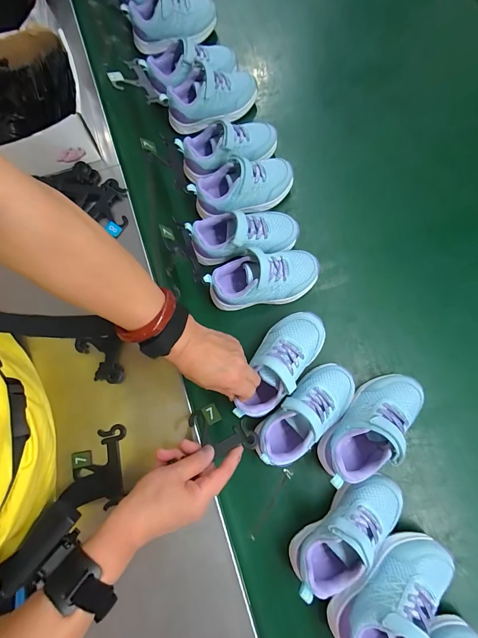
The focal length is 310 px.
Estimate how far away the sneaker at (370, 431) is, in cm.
40.5
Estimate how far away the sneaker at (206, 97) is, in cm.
53.1
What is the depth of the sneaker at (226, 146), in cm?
50.8
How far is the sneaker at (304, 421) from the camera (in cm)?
41.5
